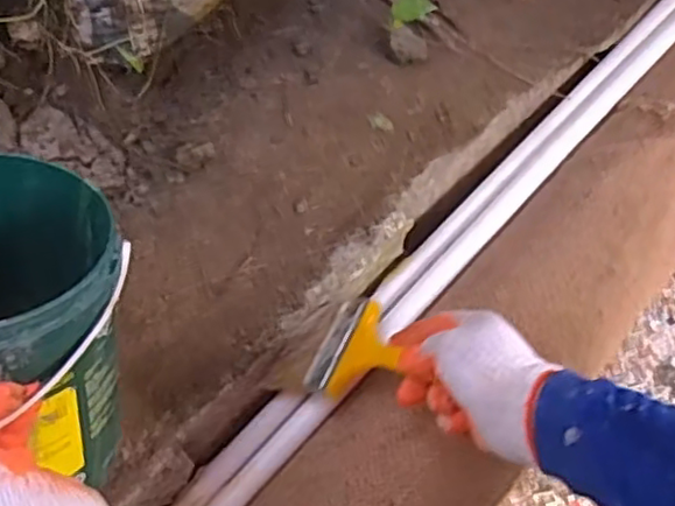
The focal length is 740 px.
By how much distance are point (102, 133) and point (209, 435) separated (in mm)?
308

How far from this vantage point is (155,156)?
733 millimetres

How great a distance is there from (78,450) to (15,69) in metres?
0.403

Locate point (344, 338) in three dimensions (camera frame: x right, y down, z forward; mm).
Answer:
(6, 77, 667)

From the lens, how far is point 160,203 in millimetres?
720

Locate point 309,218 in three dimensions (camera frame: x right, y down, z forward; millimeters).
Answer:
(-27, -33, 724)

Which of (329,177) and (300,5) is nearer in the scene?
(329,177)

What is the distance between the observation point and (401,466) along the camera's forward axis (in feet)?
2.016

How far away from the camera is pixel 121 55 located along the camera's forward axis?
71.2 cm

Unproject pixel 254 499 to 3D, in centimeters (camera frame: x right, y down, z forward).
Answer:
(-7.2, 21.5, 64.5)

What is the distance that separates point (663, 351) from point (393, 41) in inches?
19.16

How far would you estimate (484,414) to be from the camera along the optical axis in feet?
1.660

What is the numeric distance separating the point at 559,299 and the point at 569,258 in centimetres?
4.5

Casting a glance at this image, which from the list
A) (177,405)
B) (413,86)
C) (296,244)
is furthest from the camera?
(413,86)

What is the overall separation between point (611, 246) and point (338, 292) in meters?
0.271

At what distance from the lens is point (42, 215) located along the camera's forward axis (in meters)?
0.522

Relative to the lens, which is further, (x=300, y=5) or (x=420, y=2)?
(x=300, y=5)

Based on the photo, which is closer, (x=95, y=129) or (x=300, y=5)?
(x=95, y=129)

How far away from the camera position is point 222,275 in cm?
69.7

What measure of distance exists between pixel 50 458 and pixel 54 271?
140mm

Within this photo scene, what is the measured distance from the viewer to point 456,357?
1.693 feet

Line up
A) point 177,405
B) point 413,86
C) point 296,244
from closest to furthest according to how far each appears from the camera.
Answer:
1. point 177,405
2. point 296,244
3. point 413,86

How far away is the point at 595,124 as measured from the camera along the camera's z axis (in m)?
0.812
